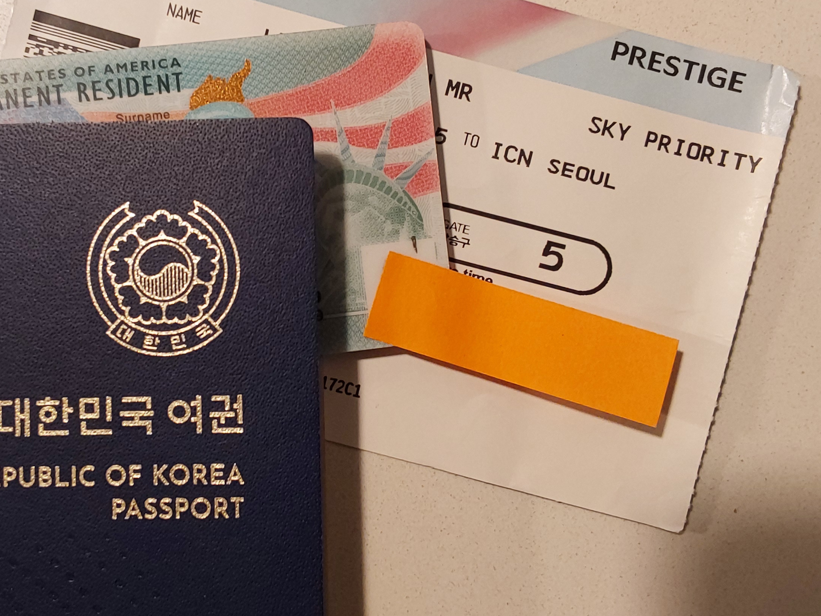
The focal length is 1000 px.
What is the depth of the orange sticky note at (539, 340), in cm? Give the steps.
Opposite edges: (374, 294), (668, 384)
True size ≈ 5.2 cm
Size in pixels = √((668 - 374)² + (384 - 294)²) = 307 px
Distance from the camera = focal length · true size / size in pixels = 1000 · 5.2 / 307 = 16.9 cm
